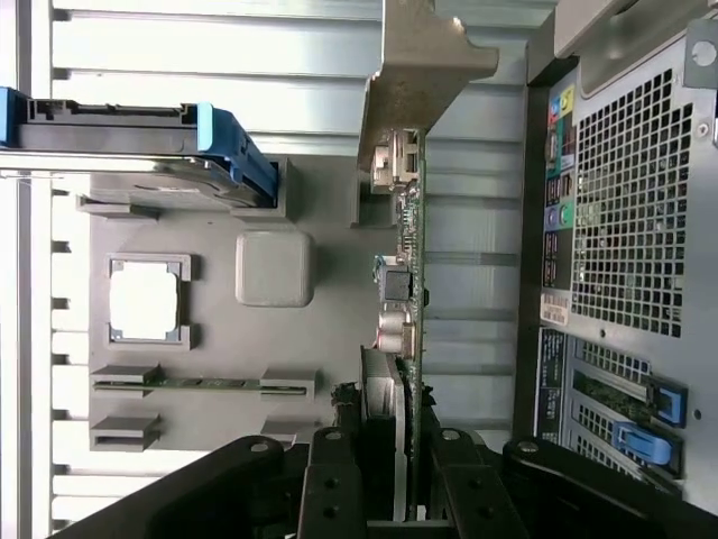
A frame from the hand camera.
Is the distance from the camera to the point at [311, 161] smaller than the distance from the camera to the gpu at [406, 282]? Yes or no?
No.
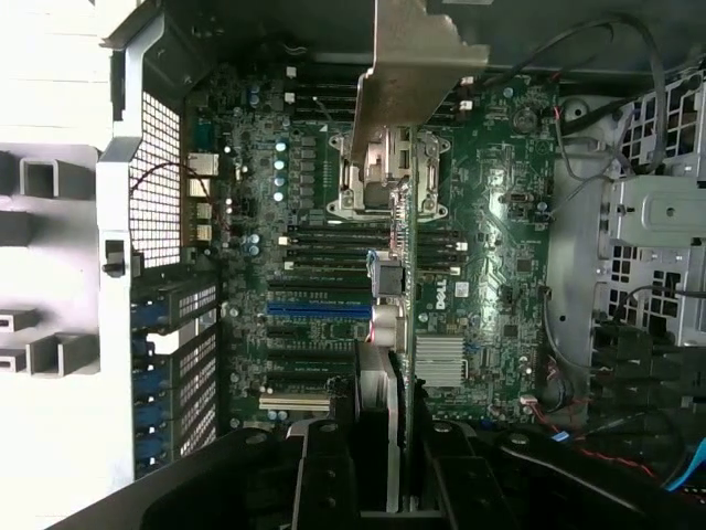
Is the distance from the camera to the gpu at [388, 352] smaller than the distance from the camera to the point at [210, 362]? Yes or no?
Yes.
